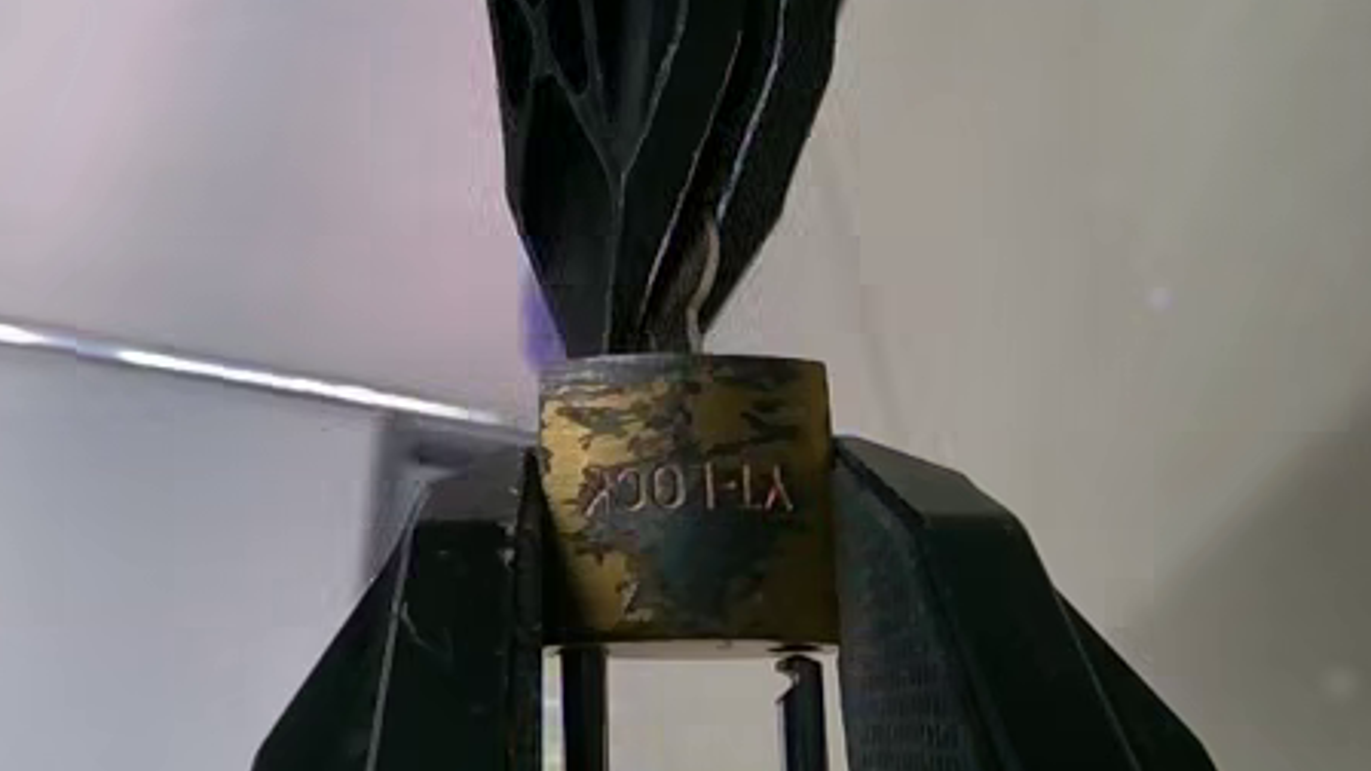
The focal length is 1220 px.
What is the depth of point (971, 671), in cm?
6.6
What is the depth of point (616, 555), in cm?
9.2
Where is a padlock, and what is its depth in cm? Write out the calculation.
Pixel: (683, 466)
Endpoints: (682, 357), (692, 653)
Size in pixels = sqrt((692 - 682)^2 + (653 - 357)^2) = 296 px
Physical size ≈ 2.3 cm
Distance from the camera = focal length * physical size / size in pixels = 1220 * 2.3 / 296 = 9.5 cm
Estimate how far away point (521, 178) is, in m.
0.116
